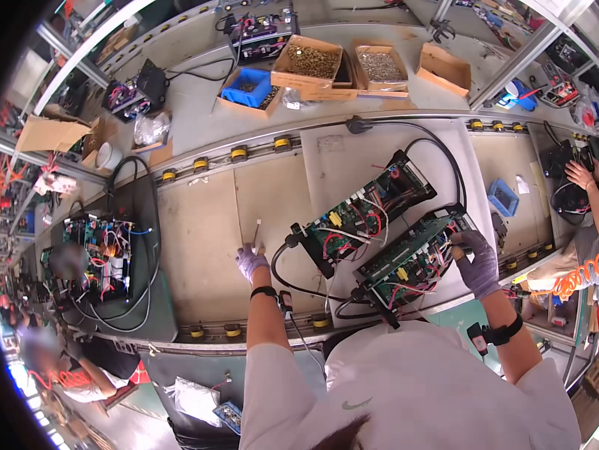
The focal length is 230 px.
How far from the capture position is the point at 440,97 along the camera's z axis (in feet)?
2.048

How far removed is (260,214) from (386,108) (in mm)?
542

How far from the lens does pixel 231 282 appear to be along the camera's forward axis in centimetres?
72.2

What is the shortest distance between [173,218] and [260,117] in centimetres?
48.9

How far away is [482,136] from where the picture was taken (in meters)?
0.672

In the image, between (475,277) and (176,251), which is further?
(176,251)

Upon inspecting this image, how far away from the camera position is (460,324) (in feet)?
4.139

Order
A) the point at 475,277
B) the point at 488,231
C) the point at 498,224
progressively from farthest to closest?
1. the point at 498,224
2. the point at 488,231
3. the point at 475,277

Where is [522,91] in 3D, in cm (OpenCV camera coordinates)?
(98.4, -63.0, 52.8)

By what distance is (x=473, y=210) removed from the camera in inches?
23.08

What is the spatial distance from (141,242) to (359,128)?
0.830m

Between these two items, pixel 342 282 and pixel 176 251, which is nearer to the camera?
pixel 342 282

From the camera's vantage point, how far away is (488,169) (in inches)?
27.36

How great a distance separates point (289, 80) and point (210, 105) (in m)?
0.325

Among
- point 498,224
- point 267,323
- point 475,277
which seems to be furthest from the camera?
point 498,224

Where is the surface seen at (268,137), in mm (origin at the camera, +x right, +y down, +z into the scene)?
(-106, -280, 702)

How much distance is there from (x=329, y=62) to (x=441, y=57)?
537mm

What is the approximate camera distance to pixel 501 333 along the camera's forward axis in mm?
252

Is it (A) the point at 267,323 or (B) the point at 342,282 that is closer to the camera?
(A) the point at 267,323

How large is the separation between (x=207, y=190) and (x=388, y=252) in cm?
63.3

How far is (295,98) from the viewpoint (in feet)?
2.153

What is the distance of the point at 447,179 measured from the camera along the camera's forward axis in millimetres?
615

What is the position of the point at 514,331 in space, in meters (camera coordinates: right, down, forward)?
(0.367, 0.191, 0.235)
